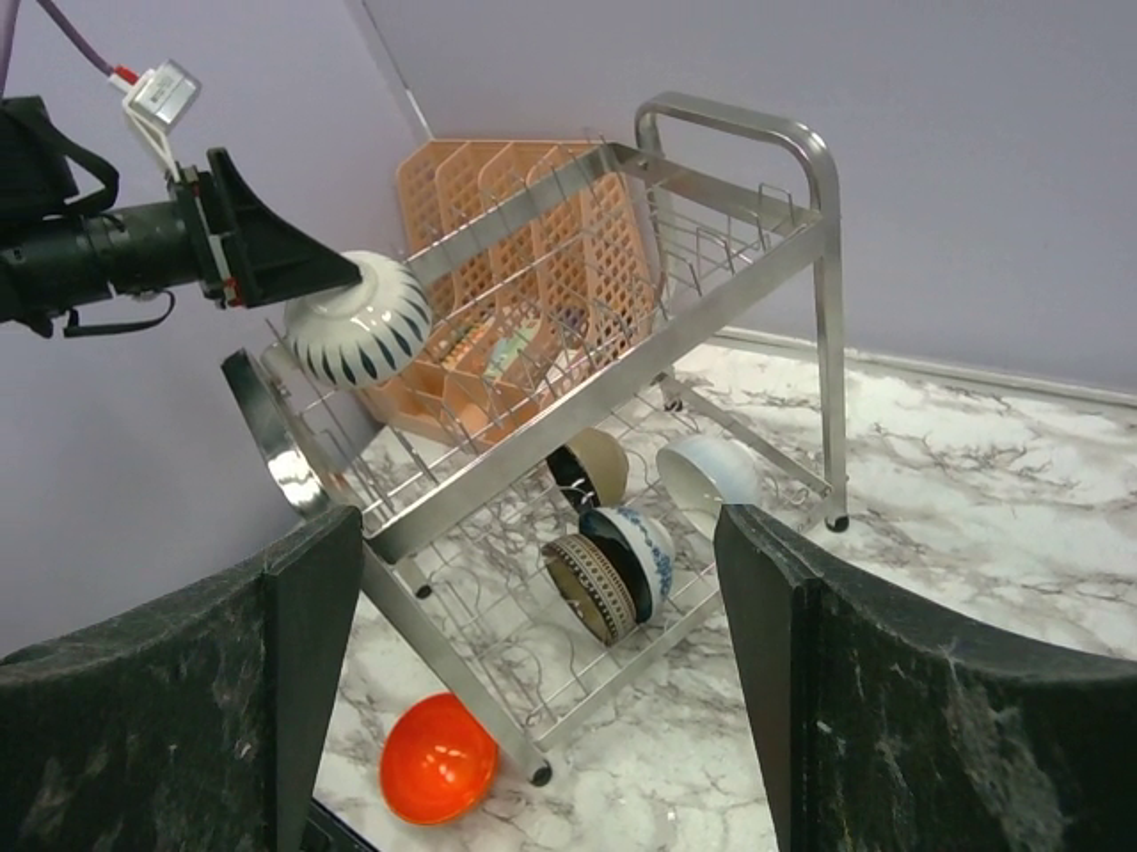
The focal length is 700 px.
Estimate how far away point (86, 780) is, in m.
0.062
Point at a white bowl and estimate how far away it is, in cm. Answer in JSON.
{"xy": [352, 336], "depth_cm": 49.6}
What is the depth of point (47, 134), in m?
0.404
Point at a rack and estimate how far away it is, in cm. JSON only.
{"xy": [459, 506], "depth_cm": 40.8}
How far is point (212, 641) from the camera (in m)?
0.083
